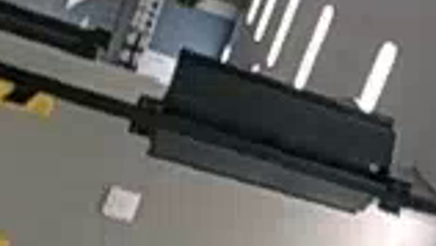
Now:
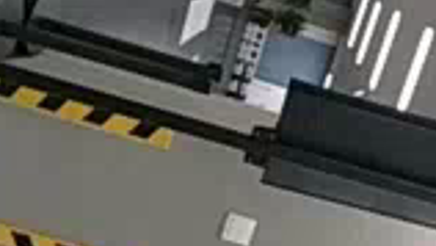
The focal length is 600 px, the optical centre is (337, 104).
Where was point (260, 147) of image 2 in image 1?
[147, 118]
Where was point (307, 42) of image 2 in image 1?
[205, 15]
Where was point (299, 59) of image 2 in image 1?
[196, 31]
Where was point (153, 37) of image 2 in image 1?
out of view
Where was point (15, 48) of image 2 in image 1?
out of view
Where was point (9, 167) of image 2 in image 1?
out of view
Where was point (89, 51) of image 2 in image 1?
out of view
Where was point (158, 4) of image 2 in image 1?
out of view
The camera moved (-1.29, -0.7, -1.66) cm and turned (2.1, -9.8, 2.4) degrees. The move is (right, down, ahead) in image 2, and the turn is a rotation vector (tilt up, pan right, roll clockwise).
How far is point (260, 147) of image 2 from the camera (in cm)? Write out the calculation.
Match in image 1: (147, 118)
Lens distortion: small
With the camera's turn undone = (147, 118) rotated by (-2.1, 9.8, -2.4) degrees = (256, 145)
Shift in x = 256 − 260 = -4 px, too small to triangulate
Depth ≈ 163.2 cm
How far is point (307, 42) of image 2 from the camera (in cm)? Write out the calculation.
Match in image 1: (205, 15)
Lens distortion: small
With the camera's turn undone = (205, 15) rotated by (-2.1, 9.8, -2.4) degrees = (307, 42)
Shift in x = 307 − 307 = 0 px, too small to triangulate
Depth ≈ 1044.3 cm
